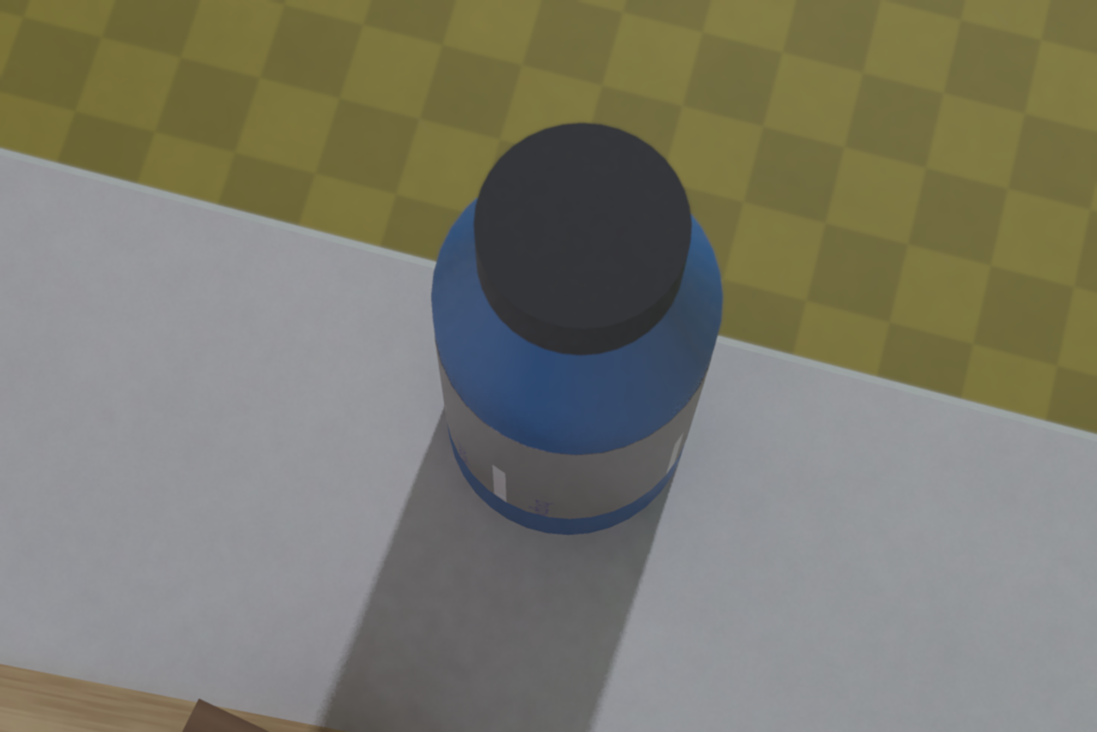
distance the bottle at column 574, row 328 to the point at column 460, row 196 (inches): 35.0
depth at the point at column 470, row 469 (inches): 14.5
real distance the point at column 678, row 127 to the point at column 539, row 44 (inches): 3.7
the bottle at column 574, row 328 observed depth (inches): 11.2
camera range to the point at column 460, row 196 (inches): 45.9
